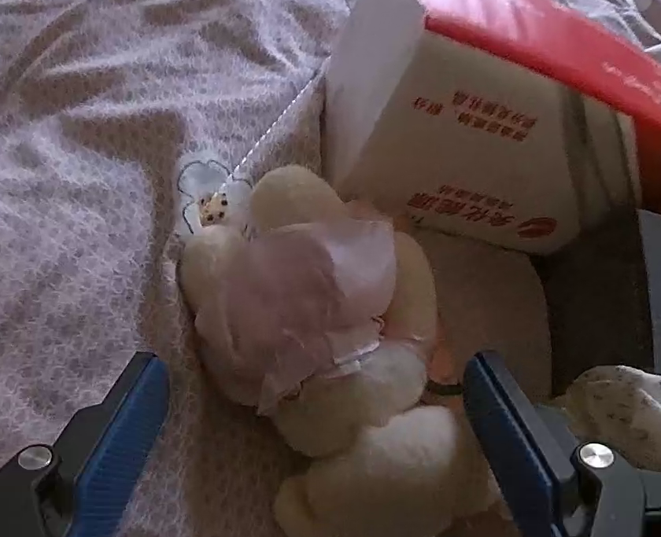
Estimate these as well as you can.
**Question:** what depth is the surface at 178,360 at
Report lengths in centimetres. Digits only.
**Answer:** 12.8

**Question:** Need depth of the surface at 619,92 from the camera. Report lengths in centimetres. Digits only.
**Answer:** 13.1

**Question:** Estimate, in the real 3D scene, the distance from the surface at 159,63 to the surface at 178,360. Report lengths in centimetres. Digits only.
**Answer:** 11.2

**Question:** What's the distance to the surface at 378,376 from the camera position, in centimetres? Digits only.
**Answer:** 11.3

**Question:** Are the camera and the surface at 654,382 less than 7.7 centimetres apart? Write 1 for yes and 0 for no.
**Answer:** 0

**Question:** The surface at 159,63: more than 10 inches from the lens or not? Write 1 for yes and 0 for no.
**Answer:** 0

